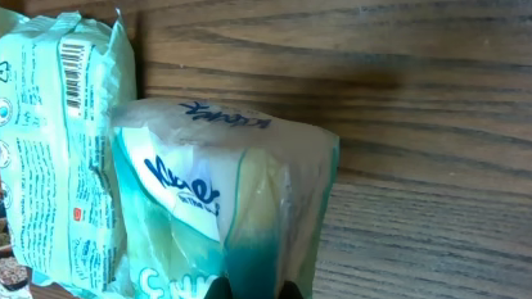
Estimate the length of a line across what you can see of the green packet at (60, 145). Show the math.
True size ≈ 11.8 cm
Endpoints: (53, 280), (67, 13)
Apparent size = √((67 - 53)² + (280 - 13)²) = 267 px
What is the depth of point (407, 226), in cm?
14.9
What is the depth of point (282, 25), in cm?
14.7
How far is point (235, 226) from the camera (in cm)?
8.5
